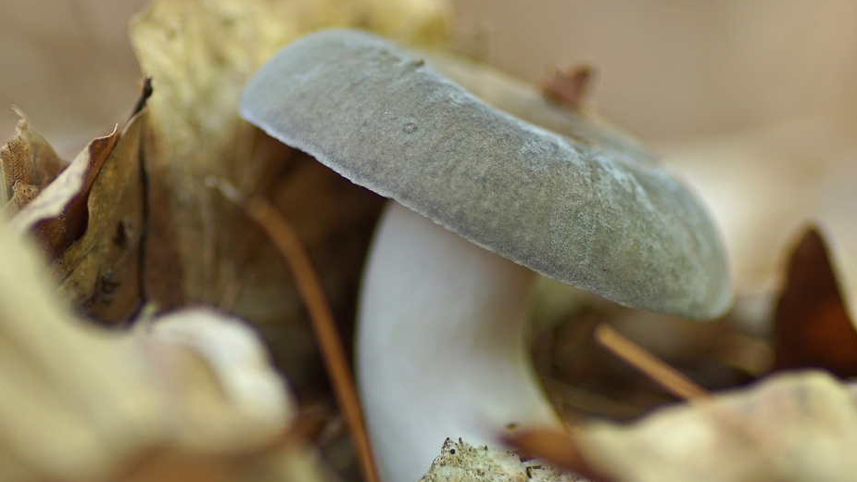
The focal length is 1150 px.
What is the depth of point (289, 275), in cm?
15.7
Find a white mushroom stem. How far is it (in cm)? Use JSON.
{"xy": [444, 353], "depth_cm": 14.7}
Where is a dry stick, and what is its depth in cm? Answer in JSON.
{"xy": [320, 329], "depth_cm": 15.4}
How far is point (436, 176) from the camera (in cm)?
11.8
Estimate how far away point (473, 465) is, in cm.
10.8
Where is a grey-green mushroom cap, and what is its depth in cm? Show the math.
Position in the image: (497, 169)
Edge pixels: (267, 65), (726, 276)
Span in pixels = √((726 − 267)² + (276 − 65)²) = 505 px
Physical span ≈ 5.4 cm
Distance = focal length × physical span / span in pixels = 1150 × 5.4 / 505 = 12.3 cm
